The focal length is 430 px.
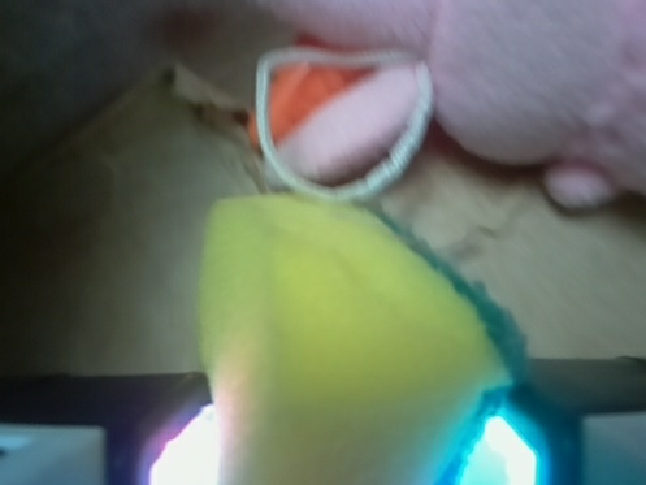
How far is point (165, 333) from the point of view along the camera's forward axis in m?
0.07

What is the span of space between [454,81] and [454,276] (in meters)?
0.03

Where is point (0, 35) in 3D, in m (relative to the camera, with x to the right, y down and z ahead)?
(-0.061, -0.039, 0.075)

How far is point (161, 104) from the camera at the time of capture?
83 millimetres

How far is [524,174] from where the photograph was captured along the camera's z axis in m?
0.08

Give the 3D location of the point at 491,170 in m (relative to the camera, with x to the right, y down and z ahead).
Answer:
(0.032, -0.014, 0.081)

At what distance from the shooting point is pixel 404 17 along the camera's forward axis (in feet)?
0.21

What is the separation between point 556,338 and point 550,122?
3.6 cm

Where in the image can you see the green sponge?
(330,376)

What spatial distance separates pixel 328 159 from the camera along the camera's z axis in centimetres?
6.9

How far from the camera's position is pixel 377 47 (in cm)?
6.7

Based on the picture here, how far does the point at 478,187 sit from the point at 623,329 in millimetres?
35

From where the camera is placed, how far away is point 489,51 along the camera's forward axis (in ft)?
0.20

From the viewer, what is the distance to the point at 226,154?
0.08 m

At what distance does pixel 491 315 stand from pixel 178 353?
5.4cm
